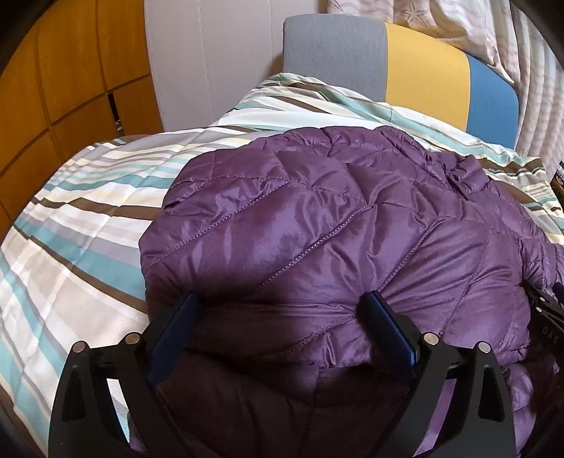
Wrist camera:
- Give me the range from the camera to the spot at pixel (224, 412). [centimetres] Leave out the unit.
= 7.8
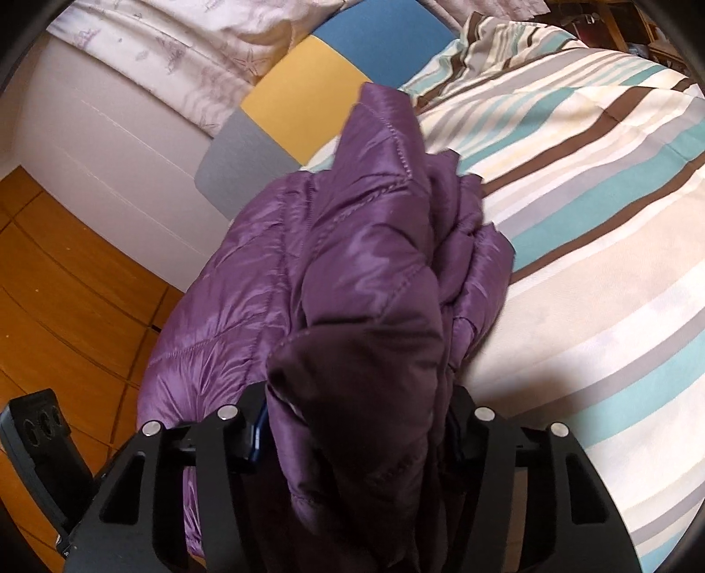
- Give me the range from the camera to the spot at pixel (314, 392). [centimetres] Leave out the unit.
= 6.2
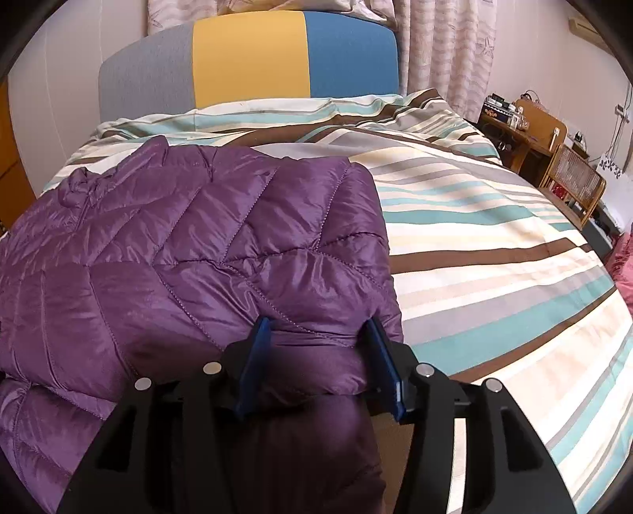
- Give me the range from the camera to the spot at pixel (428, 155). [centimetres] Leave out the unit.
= 22.9
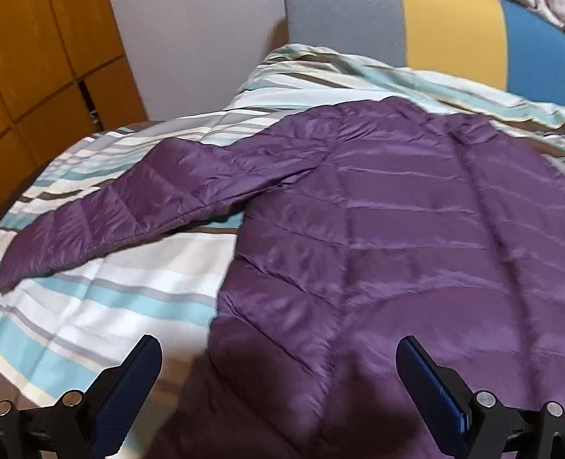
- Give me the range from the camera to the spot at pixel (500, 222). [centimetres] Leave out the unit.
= 22.6
